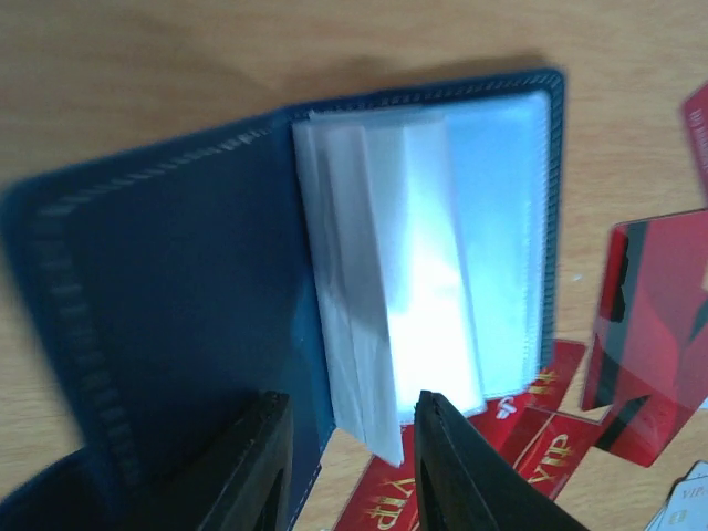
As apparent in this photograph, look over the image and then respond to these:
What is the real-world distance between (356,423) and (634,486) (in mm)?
184

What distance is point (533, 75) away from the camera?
0.122 metres

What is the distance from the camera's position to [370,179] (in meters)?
0.104

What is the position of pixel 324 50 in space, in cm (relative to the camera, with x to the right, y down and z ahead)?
(-0.7, -5.4, 11.0)

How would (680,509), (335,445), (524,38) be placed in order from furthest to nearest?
(680,509)
(335,445)
(524,38)

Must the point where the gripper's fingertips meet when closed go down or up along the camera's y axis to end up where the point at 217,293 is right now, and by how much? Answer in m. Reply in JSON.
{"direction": "up", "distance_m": 0.028}

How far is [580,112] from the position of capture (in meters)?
0.138

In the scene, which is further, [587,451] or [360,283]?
[587,451]

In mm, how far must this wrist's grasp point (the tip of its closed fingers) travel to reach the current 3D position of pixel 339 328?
31

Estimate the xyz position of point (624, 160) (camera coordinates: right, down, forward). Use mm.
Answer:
(95, -35, 149)

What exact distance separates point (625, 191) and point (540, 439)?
108mm

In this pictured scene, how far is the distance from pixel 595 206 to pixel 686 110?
45mm

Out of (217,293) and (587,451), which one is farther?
(587,451)

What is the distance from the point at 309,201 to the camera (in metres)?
0.113

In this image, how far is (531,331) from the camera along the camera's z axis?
0.141 metres

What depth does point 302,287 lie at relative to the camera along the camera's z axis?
116 millimetres

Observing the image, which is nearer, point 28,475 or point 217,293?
point 217,293

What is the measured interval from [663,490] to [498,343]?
17.7 cm

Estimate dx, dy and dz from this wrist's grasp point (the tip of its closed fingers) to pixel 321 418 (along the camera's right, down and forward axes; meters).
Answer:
(-0.009, 0.013, 0.035)

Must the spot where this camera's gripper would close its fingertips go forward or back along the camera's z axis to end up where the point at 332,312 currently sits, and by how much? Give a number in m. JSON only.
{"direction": "forward", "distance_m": 0.026}

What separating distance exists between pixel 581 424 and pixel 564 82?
0.145m

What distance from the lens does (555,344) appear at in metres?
0.171

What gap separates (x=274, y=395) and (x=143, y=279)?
0.127 ft

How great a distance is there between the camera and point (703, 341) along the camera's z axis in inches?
7.72

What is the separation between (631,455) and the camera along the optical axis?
0.692ft

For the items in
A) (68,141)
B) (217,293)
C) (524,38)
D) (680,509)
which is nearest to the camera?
(217,293)

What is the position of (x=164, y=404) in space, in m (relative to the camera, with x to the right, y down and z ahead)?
(-0.029, 0.022, 0.068)
